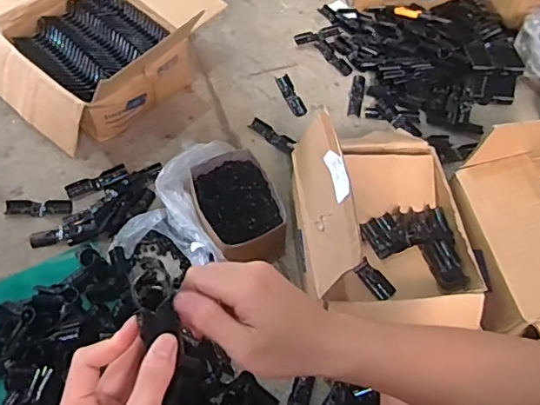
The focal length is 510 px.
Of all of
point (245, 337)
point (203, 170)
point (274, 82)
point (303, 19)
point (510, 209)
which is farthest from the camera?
point (303, 19)

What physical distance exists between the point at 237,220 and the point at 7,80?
59.6 centimetres

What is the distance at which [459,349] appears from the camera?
41.4cm

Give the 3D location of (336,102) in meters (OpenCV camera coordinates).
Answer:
(0.157, -0.237, 1.225)

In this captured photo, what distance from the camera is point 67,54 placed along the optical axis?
3.688ft

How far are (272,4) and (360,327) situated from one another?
3.838 ft

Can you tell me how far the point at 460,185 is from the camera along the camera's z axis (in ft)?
3.133

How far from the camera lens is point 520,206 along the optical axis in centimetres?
91.8

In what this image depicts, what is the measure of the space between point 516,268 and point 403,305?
0.683ft

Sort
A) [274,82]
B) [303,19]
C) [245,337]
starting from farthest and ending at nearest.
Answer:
[303,19]
[274,82]
[245,337]

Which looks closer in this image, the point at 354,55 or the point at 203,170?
the point at 203,170

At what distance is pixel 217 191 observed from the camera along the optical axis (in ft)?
3.360

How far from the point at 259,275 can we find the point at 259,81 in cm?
92.9

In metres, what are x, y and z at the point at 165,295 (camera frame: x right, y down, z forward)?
(-0.078, 0.069, 0.380)

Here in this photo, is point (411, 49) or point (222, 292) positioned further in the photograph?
point (411, 49)

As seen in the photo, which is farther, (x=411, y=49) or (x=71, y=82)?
(x=411, y=49)

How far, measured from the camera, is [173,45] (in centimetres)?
107.0

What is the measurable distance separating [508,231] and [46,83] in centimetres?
93.0

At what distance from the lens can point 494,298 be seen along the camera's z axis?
894mm

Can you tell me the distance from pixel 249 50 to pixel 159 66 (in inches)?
12.06

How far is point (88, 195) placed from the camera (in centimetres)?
104.4

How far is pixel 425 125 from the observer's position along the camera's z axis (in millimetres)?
1202

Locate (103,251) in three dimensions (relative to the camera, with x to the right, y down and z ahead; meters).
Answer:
(-0.321, 0.095, 0.985)
